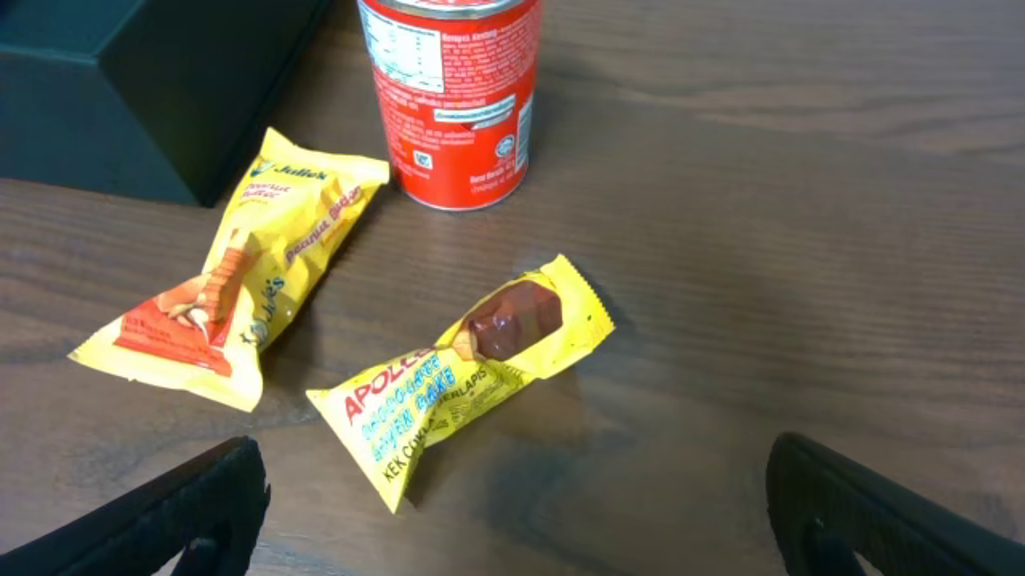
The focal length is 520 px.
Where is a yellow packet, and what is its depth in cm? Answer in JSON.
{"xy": [183, 344], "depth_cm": 17.5}
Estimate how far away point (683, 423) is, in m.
0.197
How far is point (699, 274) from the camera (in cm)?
23.2
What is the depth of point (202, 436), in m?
0.185
